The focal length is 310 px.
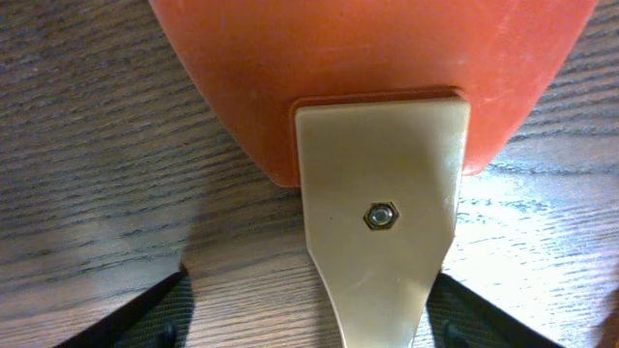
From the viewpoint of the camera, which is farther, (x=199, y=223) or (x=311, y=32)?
(x=199, y=223)

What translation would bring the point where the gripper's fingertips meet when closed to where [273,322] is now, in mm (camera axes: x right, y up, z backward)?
(-11, -14, -7)

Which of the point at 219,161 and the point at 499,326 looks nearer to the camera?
the point at 499,326

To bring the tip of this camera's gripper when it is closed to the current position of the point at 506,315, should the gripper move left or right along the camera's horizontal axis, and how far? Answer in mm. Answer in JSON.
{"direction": "right", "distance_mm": 43}

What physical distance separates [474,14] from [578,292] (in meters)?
0.093

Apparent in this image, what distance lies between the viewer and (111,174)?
0.276 ft

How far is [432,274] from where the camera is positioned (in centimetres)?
7.5

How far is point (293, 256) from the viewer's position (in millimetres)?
93

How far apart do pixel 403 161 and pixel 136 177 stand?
6.9 cm

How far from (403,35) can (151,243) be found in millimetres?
86

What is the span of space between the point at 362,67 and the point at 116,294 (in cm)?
10.0

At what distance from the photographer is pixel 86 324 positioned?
103 millimetres

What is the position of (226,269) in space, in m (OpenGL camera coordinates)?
(-0.024, -0.029, -0.094)

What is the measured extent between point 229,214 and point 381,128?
4.9 centimetres

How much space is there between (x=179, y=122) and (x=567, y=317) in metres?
0.132

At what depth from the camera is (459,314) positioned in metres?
0.073

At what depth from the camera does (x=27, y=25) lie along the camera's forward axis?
0.234 ft

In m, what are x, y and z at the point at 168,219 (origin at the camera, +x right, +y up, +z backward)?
(-0.039, -0.013, -0.089)

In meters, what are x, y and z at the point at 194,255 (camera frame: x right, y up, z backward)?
(-0.033, -0.025, -0.093)

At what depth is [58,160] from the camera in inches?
3.27

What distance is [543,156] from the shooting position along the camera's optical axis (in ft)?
0.267

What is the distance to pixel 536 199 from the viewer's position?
8.6cm

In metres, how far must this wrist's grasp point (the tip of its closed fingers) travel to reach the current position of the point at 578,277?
0.083

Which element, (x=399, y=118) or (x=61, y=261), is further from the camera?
(x=61, y=261)

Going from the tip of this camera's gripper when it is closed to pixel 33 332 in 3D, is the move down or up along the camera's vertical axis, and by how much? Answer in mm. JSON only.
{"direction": "down", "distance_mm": 18}
